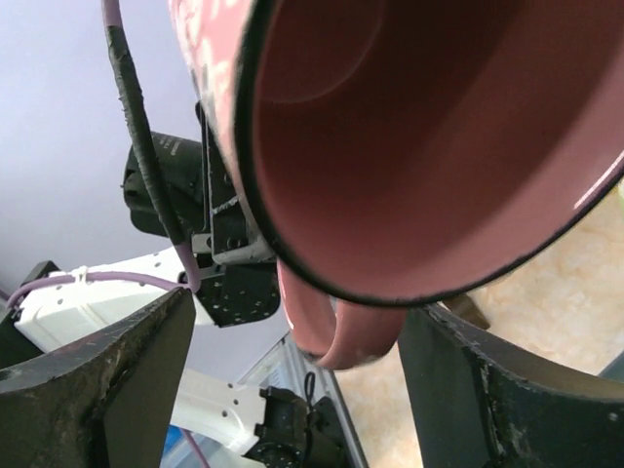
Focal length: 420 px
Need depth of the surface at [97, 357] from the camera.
8.2 cm

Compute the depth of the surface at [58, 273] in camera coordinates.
39.9 cm

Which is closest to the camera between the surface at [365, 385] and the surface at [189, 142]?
The surface at [189, 142]

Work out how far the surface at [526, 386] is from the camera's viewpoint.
6.6 cm

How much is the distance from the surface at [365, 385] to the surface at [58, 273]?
43.1 cm

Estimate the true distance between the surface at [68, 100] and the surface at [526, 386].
68.9 cm

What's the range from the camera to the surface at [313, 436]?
53.3 cm

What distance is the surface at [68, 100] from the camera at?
59.6 cm

